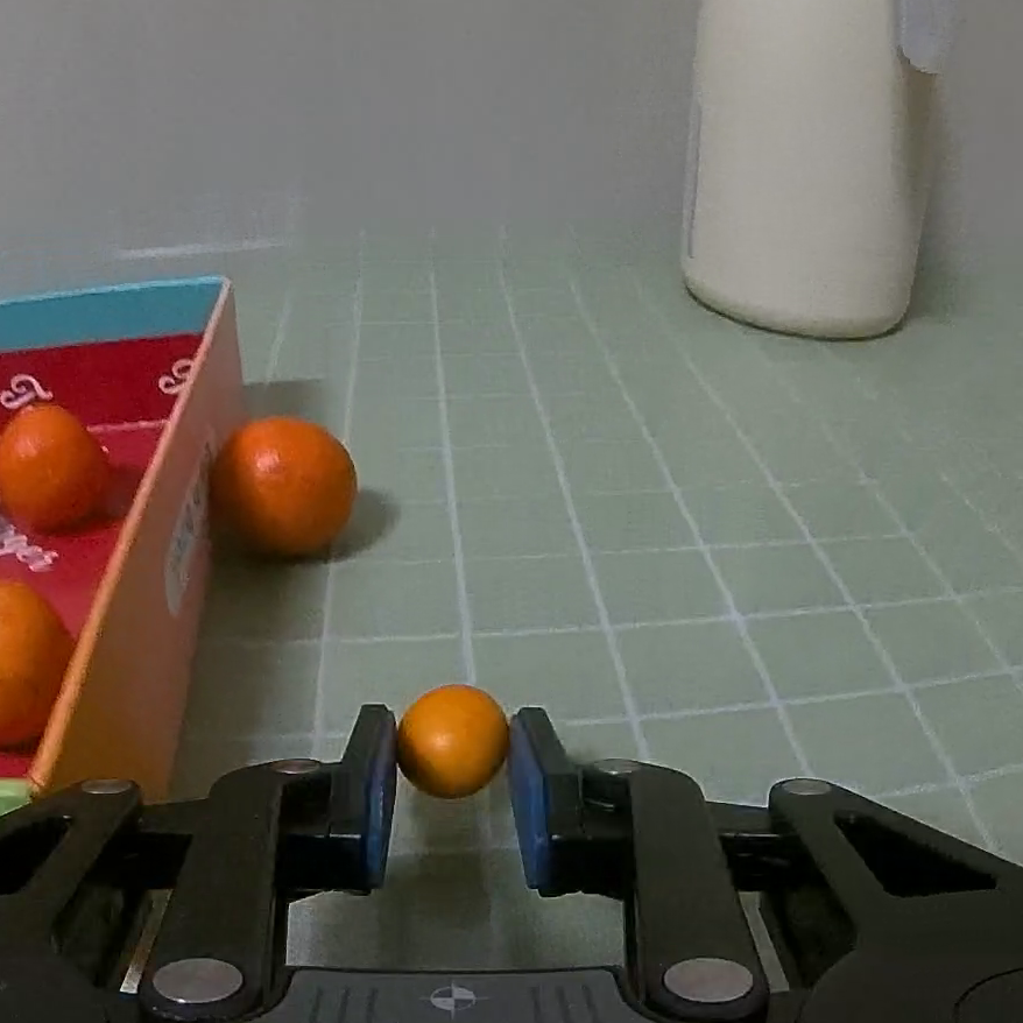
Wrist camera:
Prompt: Viewed from the camera, which direction does the larger orange seen at <283, 485> move if it trades places with the small orange fruit seen at <452, 741>: left or right?
Response: Right

Prompt: If the photo were read like a map with north at the top, which of the larger orange seen at <283, 485> or the small orange fruit seen at <452, 741> would be further south?
Response: The small orange fruit

Prompt: In a horizontally mirrored copy of this shot, the small orange fruit seen at <452, 741> sits on which side of the larger orange seen at <283, 485>, right or left?
Response: Left

Prompt: If the small orange fruit seen at <452, 741> were moved to exactly where the larger orange seen at <283, 485> is, would it look smaller in the photo?
Response: Yes

